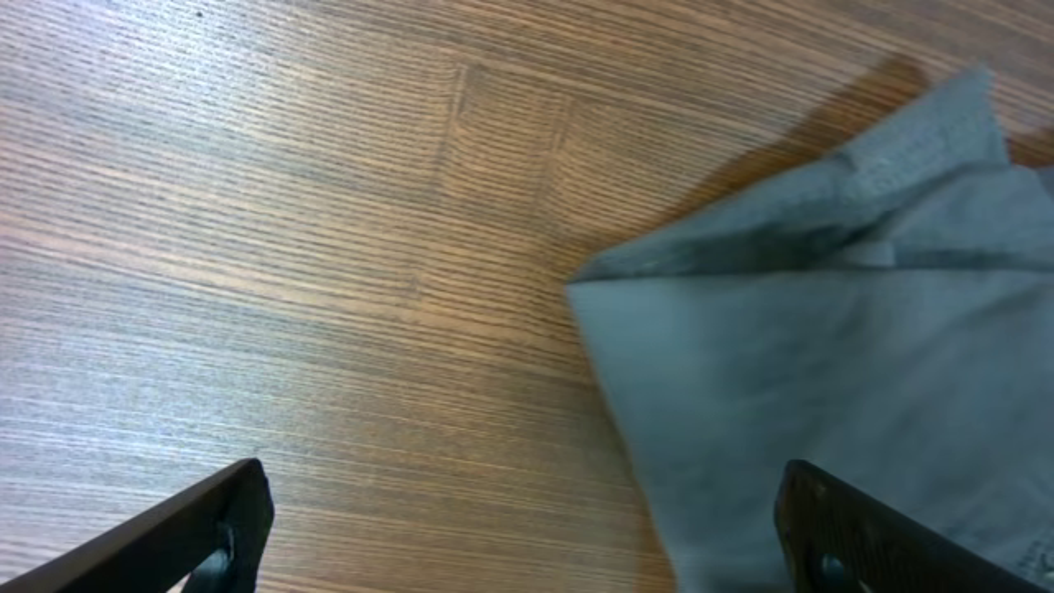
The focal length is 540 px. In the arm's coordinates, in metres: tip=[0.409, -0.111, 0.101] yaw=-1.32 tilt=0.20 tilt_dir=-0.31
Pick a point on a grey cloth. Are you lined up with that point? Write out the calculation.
Grey cloth: at (817, 326)
Going straight down, the gripper lands at: (494, 303)
Error right in the picture: about 0.133 m
Error up in the picture: about -0.012 m
Picture right, in the arm's axes = (cos(yaw), sin(yaw)) = (cos(-1.32), sin(-1.32)) = (0.248, -0.969)
Picture up, in the arm's axes = (-sin(yaw), cos(yaw)) = (0.969, 0.248)
Move = error right * picture right + error up * picture up = 0.133 * (0.248, -0.969) + (-0.012) * (0.969, 0.248) = (0.021, -0.132) m
Goal = tip + move = (0.409, -0.111) + (0.021, -0.132) = (0.430, -0.243) m
Distance to move = sqrt(0.021^2 + (-0.132)^2) = 0.134 m
Lined up (within 0.02 m)? 0.134 >= 0.02, so no
